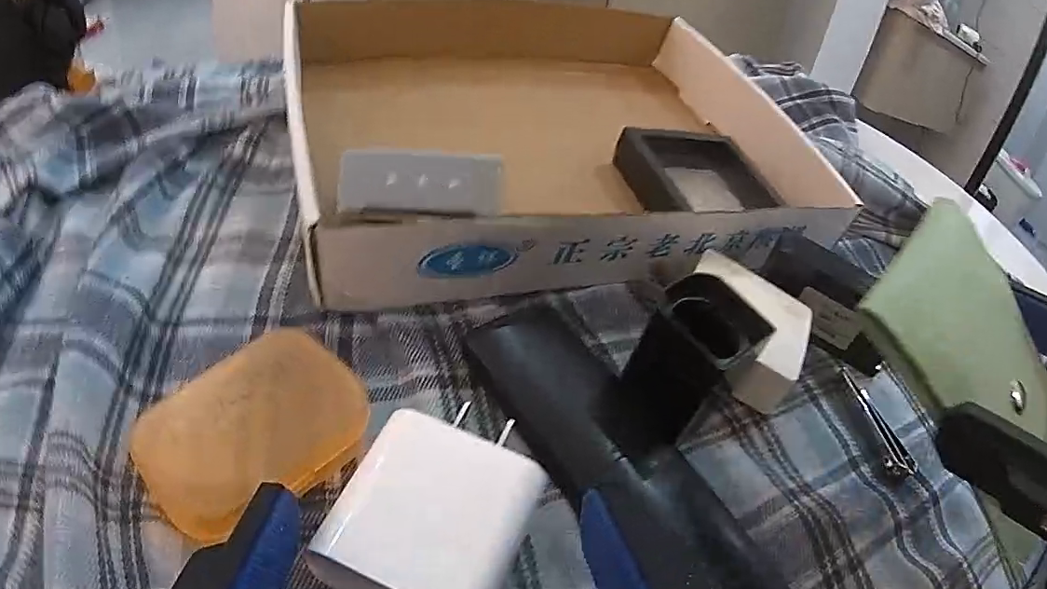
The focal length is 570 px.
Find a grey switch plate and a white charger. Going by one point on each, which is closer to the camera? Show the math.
Grey switch plate: at (419, 180), depth ≈ 15.8 cm
White charger: at (427, 541), depth ≈ 11.5 cm
Depths: 11.5 < 15.8
Closer: white charger
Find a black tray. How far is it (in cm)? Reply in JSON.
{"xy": [699, 171], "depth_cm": 25.7}
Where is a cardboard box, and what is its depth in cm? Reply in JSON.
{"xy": [564, 257], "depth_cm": 18.6}
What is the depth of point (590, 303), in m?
0.201
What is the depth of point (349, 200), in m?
0.158
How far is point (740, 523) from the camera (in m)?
0.148
